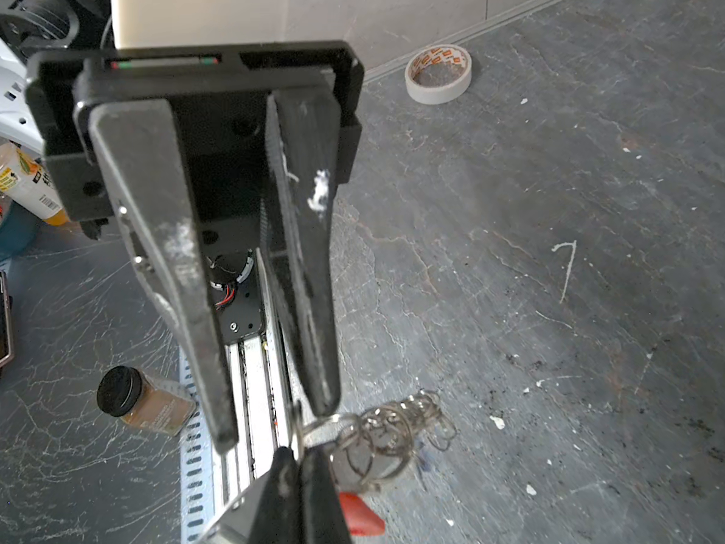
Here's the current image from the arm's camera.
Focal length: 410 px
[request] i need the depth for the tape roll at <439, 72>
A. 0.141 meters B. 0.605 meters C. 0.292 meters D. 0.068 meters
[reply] B
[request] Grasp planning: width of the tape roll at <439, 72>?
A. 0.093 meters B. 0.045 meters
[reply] A
